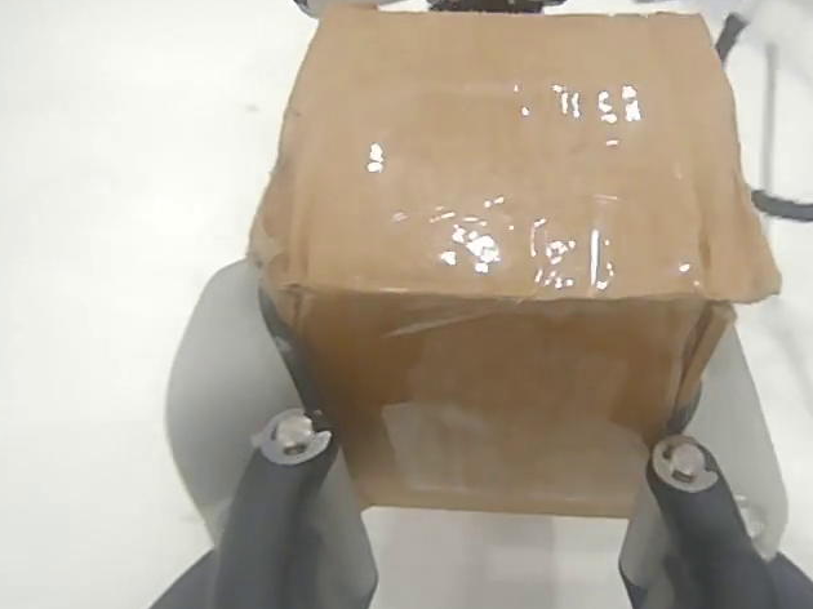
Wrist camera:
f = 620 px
Measure the width of the cardboard from the image.
0.078 m
What's the distance to the cardboard from the camera position?
0.092 m
